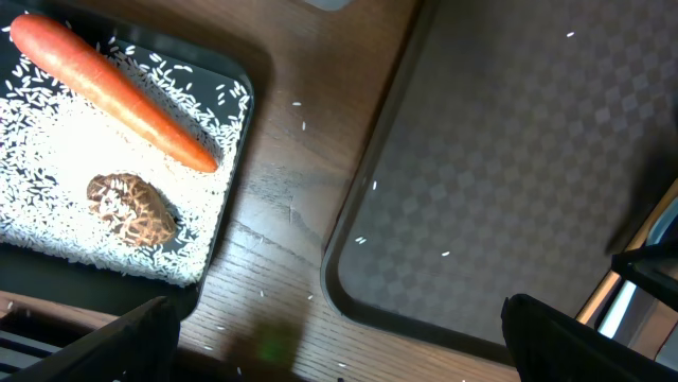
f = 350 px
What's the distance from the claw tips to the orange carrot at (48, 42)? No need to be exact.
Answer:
~0.24 meters
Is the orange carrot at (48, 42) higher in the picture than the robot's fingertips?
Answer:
yes
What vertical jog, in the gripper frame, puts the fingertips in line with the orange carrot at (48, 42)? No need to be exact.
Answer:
up 0.06 meters
